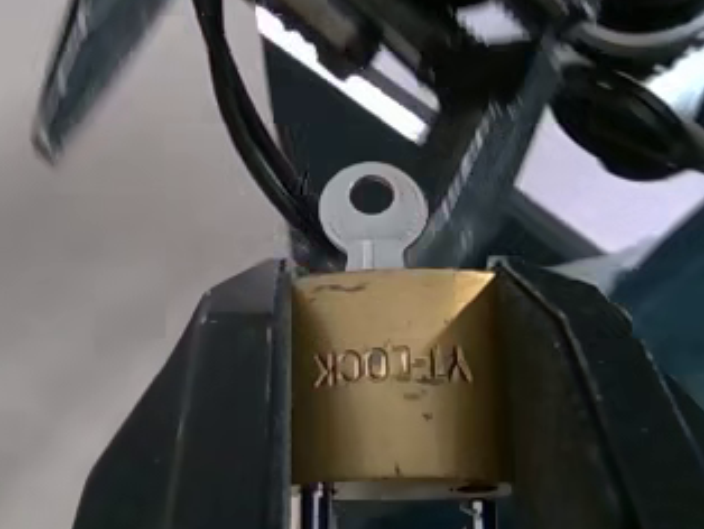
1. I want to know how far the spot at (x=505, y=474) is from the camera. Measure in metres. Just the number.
0.094
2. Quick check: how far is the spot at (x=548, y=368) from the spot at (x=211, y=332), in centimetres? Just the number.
3.3
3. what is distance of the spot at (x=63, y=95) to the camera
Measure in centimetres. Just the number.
10.9
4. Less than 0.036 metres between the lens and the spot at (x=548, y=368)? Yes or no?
No
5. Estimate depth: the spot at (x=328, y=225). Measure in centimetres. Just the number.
11.3
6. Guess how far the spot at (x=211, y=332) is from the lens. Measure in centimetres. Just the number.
8.8
